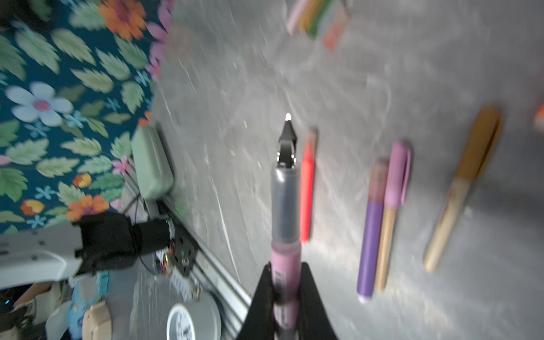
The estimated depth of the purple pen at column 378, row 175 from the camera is nineteen centimetres.
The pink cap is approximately two centimetres in width.
